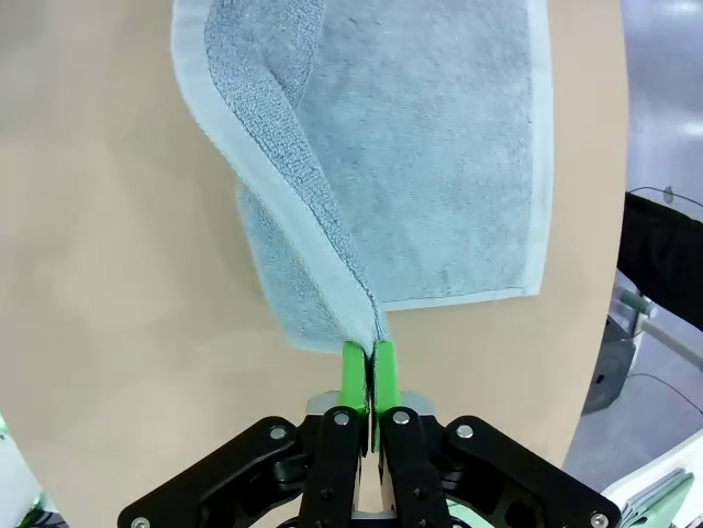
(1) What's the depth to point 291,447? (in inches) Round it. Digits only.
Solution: 4
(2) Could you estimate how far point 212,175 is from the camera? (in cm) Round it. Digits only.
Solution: 23
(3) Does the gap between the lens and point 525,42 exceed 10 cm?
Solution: Yes
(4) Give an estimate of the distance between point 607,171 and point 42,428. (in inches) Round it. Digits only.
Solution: 22
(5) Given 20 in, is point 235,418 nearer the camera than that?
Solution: Yes
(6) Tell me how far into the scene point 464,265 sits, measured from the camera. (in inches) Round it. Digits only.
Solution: 11
